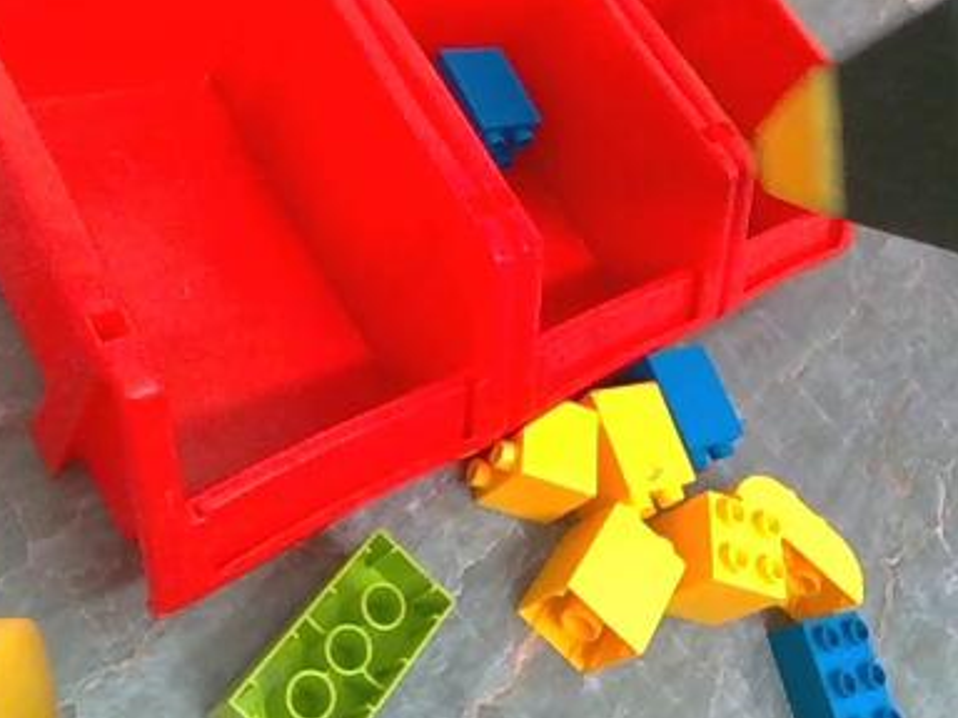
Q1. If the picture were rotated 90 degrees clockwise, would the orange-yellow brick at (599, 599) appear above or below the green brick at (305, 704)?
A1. below

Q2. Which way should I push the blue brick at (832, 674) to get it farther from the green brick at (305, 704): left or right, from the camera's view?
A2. right

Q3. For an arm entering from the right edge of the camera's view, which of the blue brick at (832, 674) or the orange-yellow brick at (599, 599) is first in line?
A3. the blue brick

